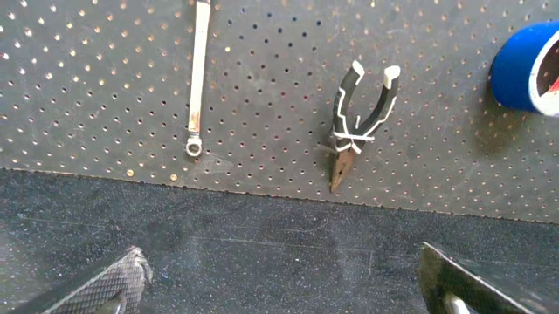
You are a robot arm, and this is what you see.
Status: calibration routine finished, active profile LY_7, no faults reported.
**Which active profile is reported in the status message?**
Profile LY_7

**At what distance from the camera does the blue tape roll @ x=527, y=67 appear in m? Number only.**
0.28

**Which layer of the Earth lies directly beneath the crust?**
The mantle

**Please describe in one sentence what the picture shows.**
The picture shows a silver wrench, a pair of dark-handled pliers with white ties around them, and part of a blue roll against a dark perforated panel, with a dark scuffed surface in front and gripper fingers at the lower edges.

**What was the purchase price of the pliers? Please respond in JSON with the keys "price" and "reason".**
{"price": null, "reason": "The purchase price cannot be determined from the photo."}

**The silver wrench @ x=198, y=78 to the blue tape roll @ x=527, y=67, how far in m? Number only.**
0.34

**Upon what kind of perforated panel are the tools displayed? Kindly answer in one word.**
Pegboard

